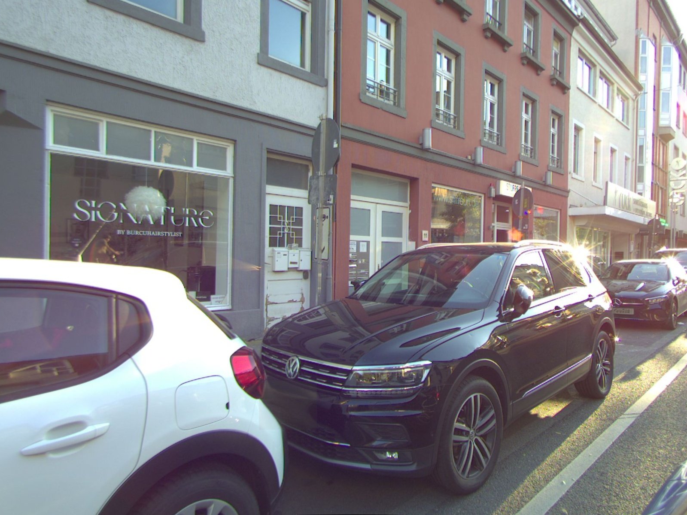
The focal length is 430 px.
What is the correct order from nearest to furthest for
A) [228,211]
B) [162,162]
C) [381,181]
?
[162,162]
[228,211]
[381,181]

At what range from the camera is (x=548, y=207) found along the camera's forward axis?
54.8ft

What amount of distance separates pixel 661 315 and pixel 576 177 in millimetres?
9231

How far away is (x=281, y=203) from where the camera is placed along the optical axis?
24.3 feet

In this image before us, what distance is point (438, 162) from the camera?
10.2 m

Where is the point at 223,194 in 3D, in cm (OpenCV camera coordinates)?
(-195, -99, 695)

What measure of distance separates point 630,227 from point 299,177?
18.9m

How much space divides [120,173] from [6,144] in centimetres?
478

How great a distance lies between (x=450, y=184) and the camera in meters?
10.6

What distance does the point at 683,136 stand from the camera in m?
31.3

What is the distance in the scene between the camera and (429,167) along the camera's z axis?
32.6 ft

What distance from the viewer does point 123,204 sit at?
5637 mm

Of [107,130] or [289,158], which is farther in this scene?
[289,158]

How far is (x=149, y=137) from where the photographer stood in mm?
5877

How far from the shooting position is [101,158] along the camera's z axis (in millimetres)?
5399

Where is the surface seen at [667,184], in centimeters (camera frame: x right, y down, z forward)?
(2124, -460, 2751)

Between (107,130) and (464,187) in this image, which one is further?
(464,187)

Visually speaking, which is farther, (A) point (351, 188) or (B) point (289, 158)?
(A) point (351, 188)

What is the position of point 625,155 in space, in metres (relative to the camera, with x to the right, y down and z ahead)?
(14.08, -4.92, 20.95)

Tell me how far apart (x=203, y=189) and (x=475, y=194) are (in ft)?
24.8

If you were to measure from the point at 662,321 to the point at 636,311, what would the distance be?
0.51m

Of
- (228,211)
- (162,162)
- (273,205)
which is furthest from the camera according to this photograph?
(273,205)

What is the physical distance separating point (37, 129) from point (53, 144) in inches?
8.3
